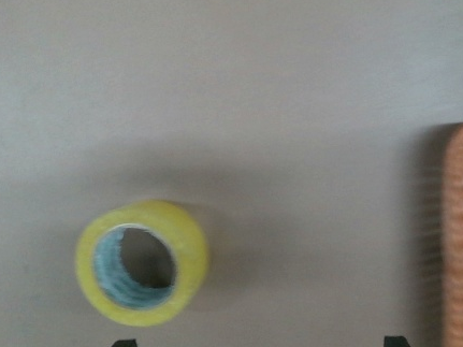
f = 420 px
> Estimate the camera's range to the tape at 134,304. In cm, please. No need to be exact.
Around 36 cm.
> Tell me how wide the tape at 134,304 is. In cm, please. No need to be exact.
Maybe 11 cm.
